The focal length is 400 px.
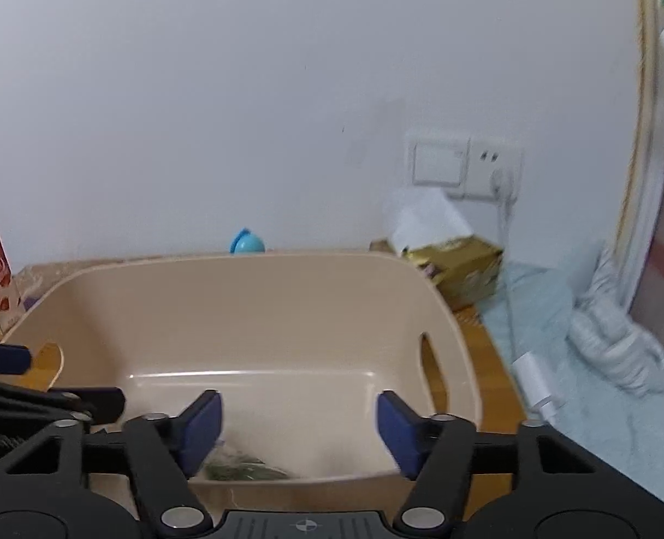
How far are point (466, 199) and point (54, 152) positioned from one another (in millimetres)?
648

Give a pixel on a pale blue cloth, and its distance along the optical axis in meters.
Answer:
(599, 336), 0.459 meters

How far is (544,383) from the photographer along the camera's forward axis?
1.281 feet

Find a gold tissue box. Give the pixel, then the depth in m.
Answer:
(457, 265), 0.429 m

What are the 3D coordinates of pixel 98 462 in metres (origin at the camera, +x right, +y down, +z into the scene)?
(-0.052, 0.042, 0.072)

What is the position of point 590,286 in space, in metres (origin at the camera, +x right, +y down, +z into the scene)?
(0.434, 0.019, 0.586)

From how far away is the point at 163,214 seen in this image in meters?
0.588

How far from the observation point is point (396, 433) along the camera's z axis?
10.8 centimetres

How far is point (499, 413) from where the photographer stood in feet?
1.049

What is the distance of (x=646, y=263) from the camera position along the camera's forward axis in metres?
0.539

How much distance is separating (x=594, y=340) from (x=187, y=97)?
63.7cm

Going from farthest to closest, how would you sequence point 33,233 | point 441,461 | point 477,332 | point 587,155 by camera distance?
point 33,233
point 587,155
point 477,332
point 441,461

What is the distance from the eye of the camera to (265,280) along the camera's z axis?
32.7cm

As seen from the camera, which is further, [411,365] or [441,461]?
[411,365]

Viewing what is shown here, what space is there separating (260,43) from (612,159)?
562 mm

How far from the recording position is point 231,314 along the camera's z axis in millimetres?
338

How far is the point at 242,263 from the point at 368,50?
350mm

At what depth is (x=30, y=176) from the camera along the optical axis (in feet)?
1.792

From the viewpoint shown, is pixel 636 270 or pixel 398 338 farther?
pixel 636 270
